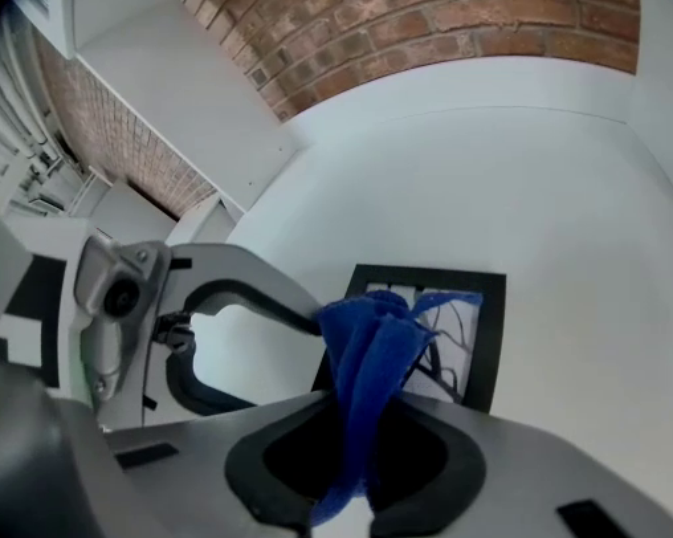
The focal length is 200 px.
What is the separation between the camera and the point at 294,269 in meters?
0.233

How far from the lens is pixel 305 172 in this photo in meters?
0.382

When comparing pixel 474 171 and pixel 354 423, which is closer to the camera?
pixel 354 423

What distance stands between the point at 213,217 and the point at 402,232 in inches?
37.77

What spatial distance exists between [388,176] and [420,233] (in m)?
0.111

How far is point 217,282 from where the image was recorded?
104 millimetres

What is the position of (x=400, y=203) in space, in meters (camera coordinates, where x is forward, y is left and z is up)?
(0.198, -0.065, 0.069)

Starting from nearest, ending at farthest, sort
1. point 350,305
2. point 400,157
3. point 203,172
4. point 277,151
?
point 350,305 < point 400,157 < point 203,172 < point 277,151

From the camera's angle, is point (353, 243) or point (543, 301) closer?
point (543, 301)

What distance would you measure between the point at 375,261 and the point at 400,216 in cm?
5.5

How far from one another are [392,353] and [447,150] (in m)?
0.253

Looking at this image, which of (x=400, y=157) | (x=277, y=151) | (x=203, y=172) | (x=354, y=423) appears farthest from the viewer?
(x=277, y=151)

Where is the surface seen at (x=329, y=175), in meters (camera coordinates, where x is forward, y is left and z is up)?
(0.321, 0.014, 0.153)

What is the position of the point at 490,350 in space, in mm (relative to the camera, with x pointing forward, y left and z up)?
(86, -85, -44)

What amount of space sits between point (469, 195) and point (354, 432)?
0.201 m

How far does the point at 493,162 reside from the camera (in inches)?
6.41

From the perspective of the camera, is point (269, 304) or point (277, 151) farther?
point (277, 151)

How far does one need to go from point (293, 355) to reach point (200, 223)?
37.14 inches

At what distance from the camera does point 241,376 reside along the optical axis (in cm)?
19.4

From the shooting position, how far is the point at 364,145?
1.055 ft

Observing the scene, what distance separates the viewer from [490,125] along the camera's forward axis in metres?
0.197

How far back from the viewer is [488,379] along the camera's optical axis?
0.080 m

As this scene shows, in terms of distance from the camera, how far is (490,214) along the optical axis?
0.136 m
